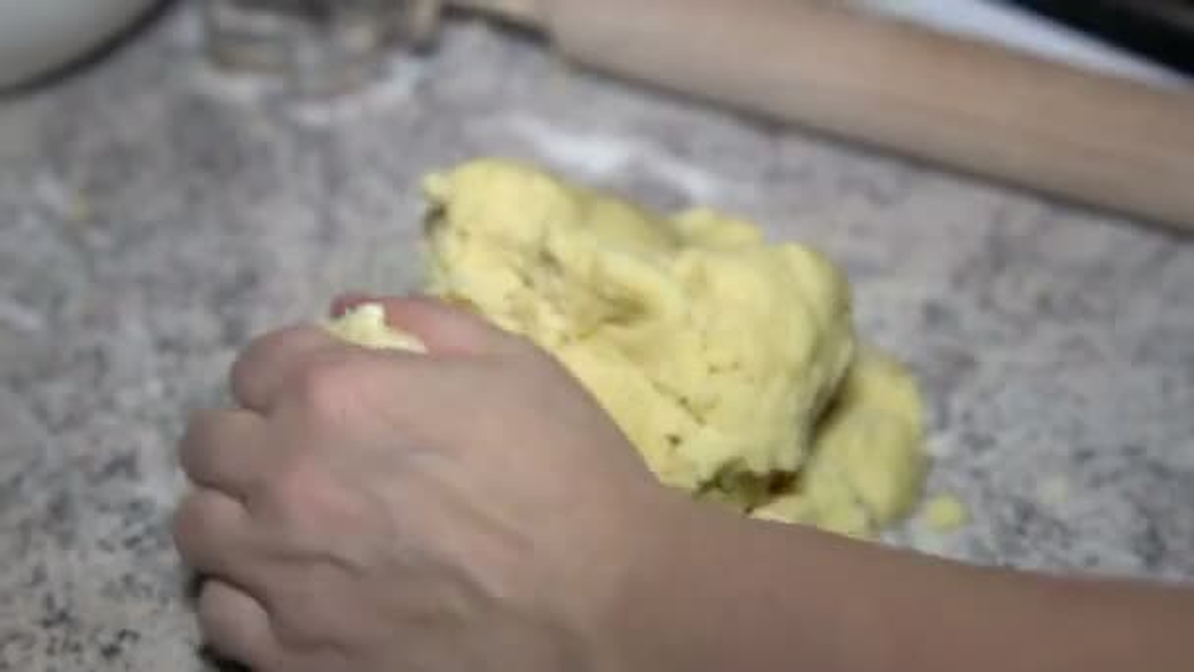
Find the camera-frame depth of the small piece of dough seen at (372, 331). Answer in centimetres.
About 76.0 centimetres.

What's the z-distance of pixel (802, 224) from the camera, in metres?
About 0.962 metres.

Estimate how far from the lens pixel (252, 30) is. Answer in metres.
About 1.021 metres.

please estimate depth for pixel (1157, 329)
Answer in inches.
About 36.4 inches.

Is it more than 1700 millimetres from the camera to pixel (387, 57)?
No.

